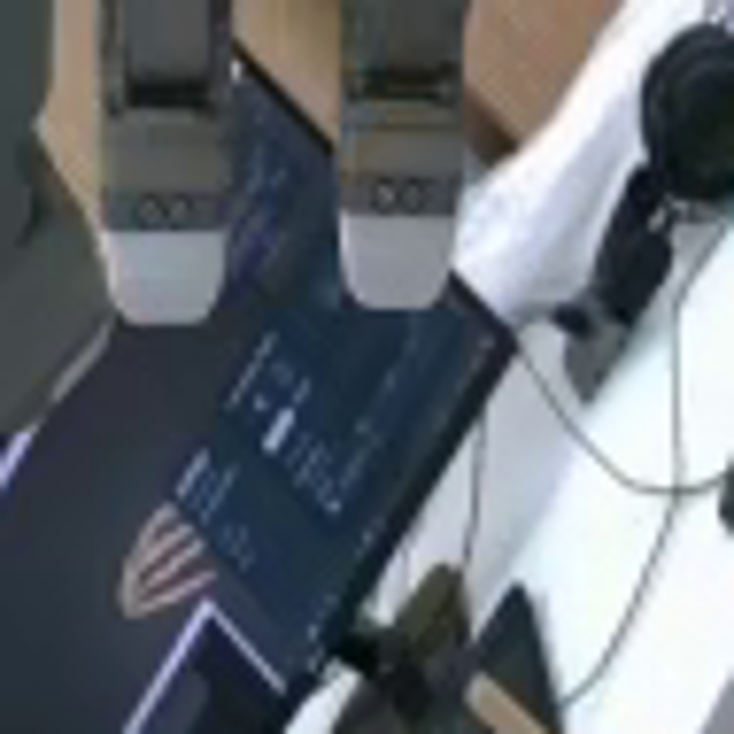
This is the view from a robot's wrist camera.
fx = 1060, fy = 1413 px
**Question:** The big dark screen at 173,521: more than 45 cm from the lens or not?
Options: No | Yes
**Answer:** Yes

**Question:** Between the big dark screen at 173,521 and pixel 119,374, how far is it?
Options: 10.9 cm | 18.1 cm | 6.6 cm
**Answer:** 10.9 cm

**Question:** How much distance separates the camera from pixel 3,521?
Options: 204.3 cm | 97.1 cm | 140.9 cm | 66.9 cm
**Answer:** 97.1 cm

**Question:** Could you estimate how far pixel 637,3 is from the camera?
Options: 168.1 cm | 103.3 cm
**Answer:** 103.3 cm

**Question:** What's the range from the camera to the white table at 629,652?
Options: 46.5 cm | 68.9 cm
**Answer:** 68.9 cm

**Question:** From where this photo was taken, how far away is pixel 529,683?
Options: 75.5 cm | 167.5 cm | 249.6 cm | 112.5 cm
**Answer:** 75.5 cm

